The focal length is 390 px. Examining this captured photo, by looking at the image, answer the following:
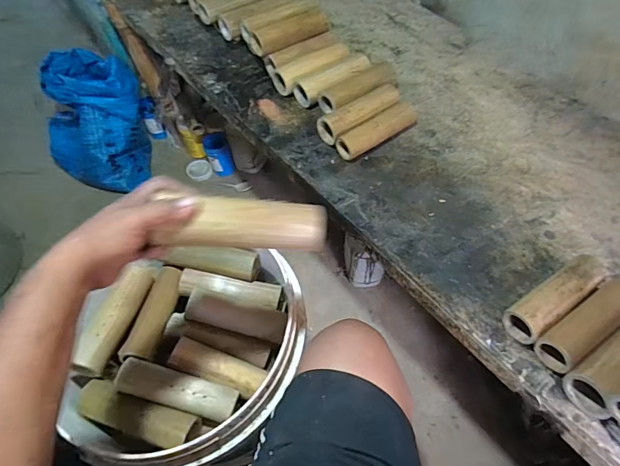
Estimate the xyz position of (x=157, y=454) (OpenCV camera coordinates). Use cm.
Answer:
(-19.6, 28.7, 52.0)

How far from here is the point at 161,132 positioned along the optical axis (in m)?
1.548

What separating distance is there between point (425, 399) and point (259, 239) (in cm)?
77.7

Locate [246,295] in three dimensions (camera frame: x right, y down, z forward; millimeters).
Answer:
(-114, 114, 725)

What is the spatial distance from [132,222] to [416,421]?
0.884 m

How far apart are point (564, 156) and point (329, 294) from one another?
2.356ft

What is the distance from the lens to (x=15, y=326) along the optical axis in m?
0.326

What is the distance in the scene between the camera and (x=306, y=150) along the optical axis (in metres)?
0.775

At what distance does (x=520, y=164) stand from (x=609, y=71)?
0.337 meters

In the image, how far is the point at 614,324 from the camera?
1.647 ft

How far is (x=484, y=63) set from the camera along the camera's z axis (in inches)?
36.63

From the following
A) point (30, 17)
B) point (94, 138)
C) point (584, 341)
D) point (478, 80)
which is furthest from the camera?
point (30, 17)

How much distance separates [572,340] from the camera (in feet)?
1.624

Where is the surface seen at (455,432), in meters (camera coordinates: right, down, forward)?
(0.367, 0.502, 0.951)

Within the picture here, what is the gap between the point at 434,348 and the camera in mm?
1078

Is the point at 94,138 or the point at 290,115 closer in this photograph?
the point at 290,115

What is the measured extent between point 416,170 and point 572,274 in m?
0.322

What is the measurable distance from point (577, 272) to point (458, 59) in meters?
0.635

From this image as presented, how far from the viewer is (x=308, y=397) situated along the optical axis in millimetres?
513

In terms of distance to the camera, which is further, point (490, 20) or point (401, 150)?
point (490, 20)

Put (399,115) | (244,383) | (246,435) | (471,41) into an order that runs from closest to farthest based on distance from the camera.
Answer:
(246,435) < (244,383) < (399,115) < (471,41)

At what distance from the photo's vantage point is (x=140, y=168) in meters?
1.451

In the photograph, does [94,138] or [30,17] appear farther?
[30,17]
